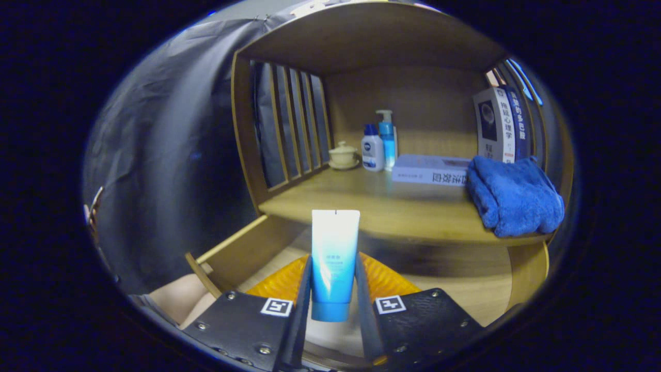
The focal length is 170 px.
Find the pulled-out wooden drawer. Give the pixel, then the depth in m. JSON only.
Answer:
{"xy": [243, 253], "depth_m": 0.254}

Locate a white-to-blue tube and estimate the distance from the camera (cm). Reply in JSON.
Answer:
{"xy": [334, 258], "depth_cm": 13.1}

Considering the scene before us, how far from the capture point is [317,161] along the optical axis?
1.592ft

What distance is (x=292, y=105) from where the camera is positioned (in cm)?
34.8

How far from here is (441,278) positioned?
7.98 inches

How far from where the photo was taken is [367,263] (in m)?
0.123

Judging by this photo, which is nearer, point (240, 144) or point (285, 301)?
point (285, 301)

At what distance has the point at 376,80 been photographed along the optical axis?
38.8 cm

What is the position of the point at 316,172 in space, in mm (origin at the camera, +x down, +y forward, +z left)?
(-65, 465, 50)

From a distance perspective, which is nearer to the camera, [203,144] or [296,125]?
[296,125]

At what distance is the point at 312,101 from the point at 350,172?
0.852 ft

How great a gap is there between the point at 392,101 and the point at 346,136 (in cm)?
19.8

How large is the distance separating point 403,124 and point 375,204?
1.077 feet

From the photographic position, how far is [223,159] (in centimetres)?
54.0

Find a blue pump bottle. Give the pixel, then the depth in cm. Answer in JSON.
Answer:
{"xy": [387, 137], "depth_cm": 38.9}

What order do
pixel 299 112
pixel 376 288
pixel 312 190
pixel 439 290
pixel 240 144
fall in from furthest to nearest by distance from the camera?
1. pixel 299 112
2. pixel 312 190
3. pixel 240 144
4. pixel 376 288
5. pixel 439 290

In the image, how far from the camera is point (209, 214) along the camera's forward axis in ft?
1.685

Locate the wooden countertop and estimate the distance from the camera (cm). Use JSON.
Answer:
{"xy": [392, 212], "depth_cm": 22.3}

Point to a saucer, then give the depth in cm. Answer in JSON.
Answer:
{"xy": [343, 155], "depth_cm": 44.6}

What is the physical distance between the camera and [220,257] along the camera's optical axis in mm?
213

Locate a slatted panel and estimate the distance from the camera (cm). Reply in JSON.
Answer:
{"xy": [294, 124], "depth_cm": 36.5}

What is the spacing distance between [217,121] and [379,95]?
588 mm

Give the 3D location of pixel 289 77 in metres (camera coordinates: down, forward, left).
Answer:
(-0.333, 0.316, 0.114)
